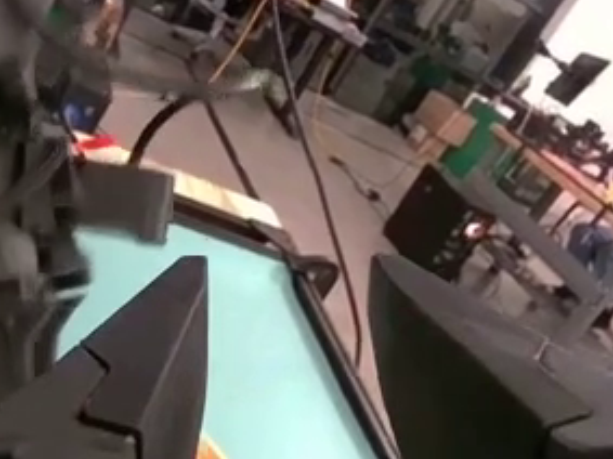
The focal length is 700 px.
The distance from the camera to the surface at (507, 152) comes out to 12.3 ft.
From the camera's viewpoint, the closer of the surface at (306, 79) and the surface at (577, 282) is the surface at (577, 282).
In this image, the depth of the surface at (263, 180) is roughly 11.4 ft.
The depth of the surface at (579, 193) is 11.1 ft.
